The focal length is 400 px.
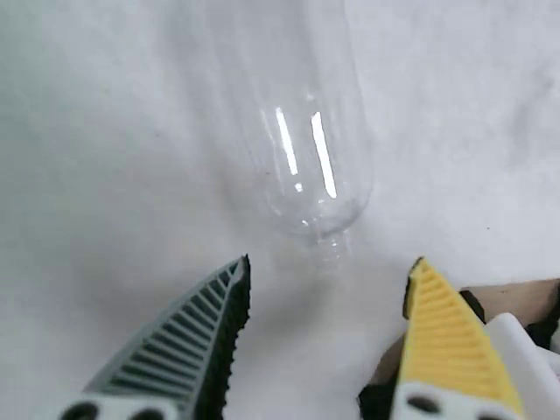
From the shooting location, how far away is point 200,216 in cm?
16.9

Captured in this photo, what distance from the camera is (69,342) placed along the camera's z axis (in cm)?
19.6

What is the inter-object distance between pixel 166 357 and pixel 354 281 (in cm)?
10.8

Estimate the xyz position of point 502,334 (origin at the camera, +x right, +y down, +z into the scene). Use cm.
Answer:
(9.1, 5.1, 15.7)

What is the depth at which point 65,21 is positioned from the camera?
143mm

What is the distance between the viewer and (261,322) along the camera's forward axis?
0.619 ft

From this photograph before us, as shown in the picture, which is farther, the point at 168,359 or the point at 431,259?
the point at 431,259

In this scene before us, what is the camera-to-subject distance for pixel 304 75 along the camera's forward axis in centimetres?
14.5

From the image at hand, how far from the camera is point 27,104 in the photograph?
153 mm

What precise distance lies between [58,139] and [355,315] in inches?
5.83

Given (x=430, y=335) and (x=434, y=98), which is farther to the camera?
(x=434, y=98)

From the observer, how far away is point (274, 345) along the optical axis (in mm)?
194

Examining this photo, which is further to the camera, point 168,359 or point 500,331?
point 500,331

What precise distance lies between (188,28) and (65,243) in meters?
0.11

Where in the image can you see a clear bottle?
[306,131]

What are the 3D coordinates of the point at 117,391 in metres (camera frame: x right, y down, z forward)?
(-0.030, 0.037, 0.079)

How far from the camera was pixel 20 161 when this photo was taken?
0.16 meters
